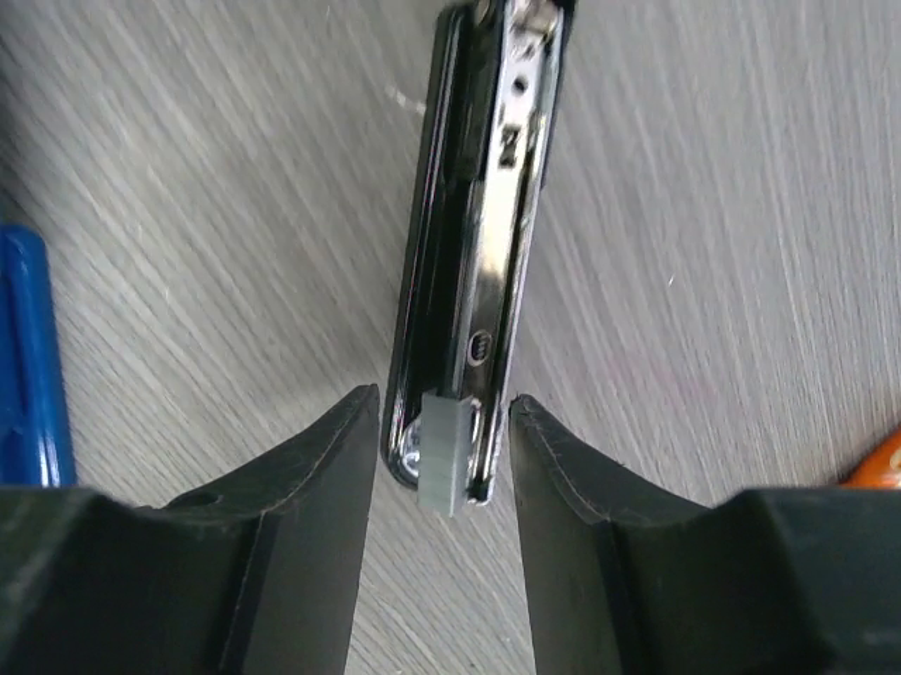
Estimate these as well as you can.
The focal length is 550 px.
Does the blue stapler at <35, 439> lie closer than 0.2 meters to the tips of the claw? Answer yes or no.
yes
